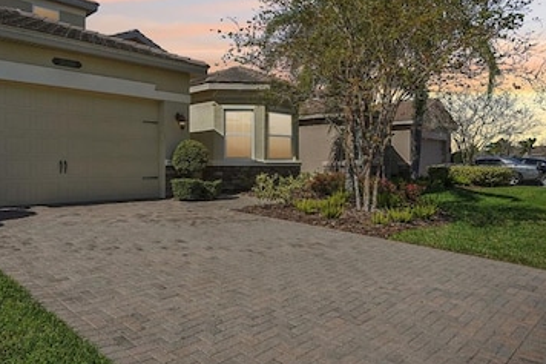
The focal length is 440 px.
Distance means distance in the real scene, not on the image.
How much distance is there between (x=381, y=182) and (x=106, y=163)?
7.69m

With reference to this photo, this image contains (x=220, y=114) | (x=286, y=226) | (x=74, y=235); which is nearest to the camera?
(x=74, y=235)

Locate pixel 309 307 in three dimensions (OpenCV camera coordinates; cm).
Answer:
(37, 133, 476)

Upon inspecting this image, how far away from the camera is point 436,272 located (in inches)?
252

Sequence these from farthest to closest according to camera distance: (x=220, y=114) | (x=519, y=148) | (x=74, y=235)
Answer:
(x=519, y=148) → (x=220, y=114) → (x=74, y=235)

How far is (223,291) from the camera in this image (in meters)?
5.09

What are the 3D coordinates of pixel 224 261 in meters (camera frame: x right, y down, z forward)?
(-0.71, 1.15, 6.34)

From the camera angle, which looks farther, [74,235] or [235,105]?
[235,105]

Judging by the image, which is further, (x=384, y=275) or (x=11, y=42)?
(x=11, y=42)

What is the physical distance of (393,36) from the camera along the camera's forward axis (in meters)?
9.12

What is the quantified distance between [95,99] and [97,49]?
1333mm

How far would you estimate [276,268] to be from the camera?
624 centimetres

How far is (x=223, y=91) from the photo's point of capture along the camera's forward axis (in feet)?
52.1

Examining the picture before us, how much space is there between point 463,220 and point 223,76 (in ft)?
32.8

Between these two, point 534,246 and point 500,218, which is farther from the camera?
point 500,218

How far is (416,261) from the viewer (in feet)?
22.9

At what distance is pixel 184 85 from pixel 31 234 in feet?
25.1

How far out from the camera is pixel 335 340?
13.2ft

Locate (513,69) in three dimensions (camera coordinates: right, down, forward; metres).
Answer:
(5.26, -2.48, 10.12)

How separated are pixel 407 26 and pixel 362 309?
6.29 metres

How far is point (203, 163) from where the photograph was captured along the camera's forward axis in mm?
13276

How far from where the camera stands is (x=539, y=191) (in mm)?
18760

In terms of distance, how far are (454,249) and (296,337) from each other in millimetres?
4868
